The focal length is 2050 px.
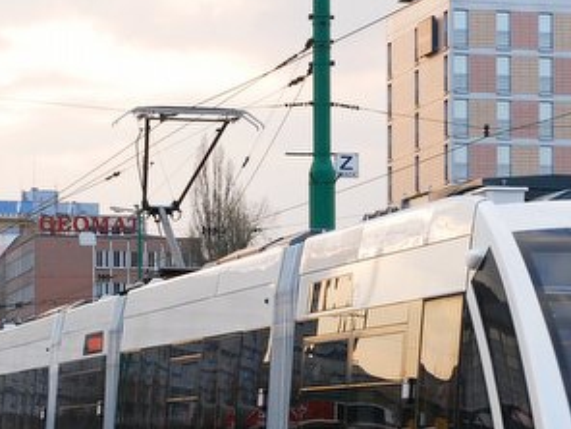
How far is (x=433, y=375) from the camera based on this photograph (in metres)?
12.0

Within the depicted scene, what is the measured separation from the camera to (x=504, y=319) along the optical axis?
36.6 ft

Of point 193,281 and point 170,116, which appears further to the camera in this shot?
point 170,116

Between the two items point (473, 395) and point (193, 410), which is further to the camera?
point (193, 410)

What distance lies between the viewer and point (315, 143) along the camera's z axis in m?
22.8

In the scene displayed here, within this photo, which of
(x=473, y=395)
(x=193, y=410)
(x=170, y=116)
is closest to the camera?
(x=473, y=395)

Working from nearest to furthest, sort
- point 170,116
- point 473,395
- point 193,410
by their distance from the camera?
point 473,395
point 193,410
point 170,116

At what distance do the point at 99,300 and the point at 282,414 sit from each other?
7965 millimetres

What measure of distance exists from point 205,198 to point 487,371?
50.6 metres

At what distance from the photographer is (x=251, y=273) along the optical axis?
16744 millimetres

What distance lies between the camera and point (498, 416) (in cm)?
1101

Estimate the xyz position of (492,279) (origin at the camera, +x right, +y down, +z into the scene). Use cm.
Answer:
(115, 36, 1136)

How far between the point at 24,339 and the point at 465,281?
630 inches

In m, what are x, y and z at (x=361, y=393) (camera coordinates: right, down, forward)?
(0.50, 1.16, 13.31)

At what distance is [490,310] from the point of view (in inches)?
446

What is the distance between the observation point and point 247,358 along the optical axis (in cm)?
1638

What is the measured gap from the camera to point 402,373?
12554 mm

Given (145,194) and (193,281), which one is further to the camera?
(145,194)

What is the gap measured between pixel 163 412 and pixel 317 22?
6.24 m

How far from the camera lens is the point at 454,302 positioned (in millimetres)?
11868

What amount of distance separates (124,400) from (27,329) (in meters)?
6.32

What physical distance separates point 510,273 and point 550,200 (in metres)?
0.80

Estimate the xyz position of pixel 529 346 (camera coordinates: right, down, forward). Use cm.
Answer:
(130, 70, 1085)
